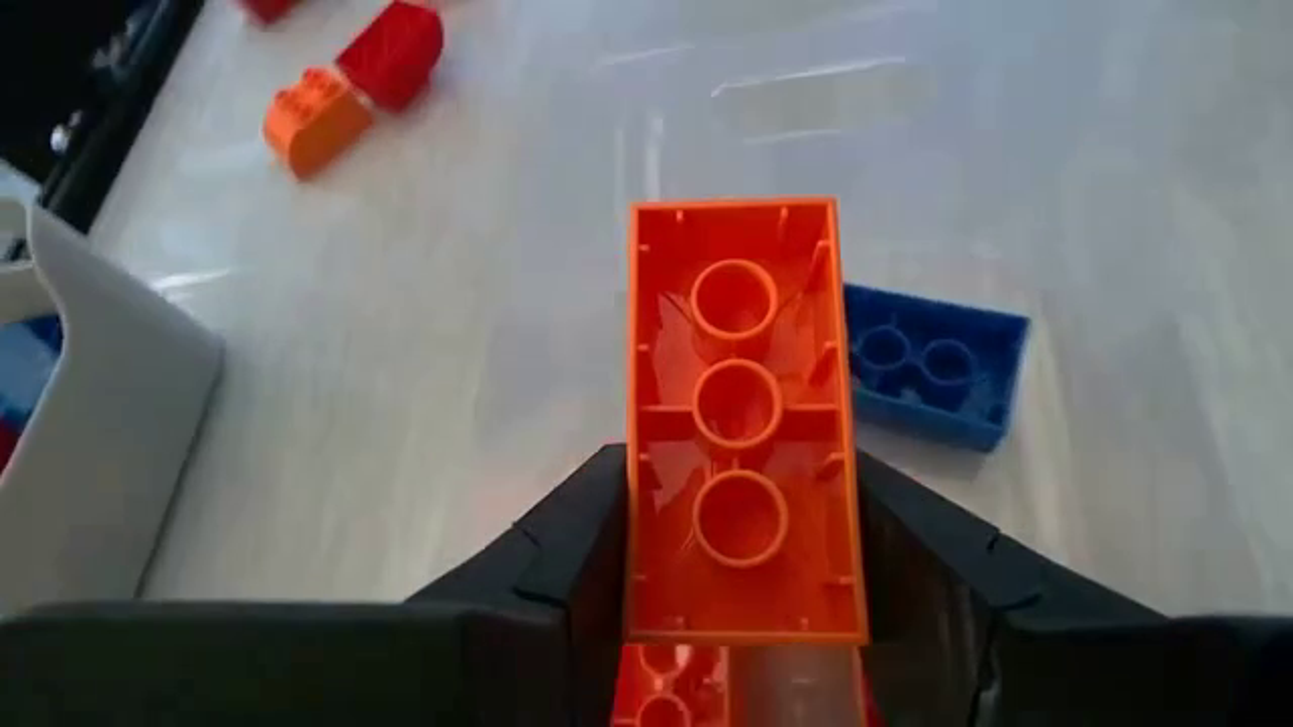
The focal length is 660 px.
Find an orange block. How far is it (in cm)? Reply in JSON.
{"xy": [320, 118], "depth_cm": 30.2}
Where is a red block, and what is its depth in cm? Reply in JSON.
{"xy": [388, 59], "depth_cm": 30.2}
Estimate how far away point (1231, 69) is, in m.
0.207
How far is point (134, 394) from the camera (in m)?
0.232
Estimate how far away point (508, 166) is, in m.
0.279
